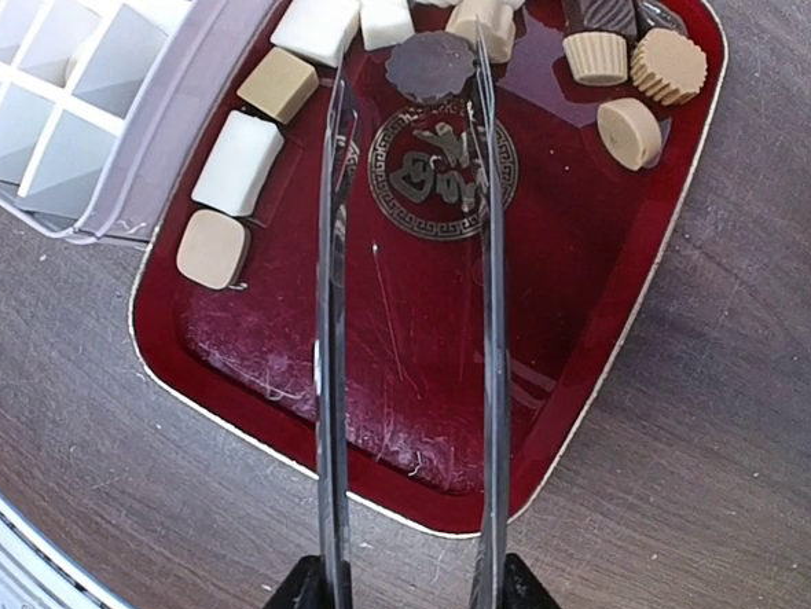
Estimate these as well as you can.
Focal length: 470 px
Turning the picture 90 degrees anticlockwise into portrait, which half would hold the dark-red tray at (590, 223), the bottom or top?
Top.
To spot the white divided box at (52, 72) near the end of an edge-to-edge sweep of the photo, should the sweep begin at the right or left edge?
Right.
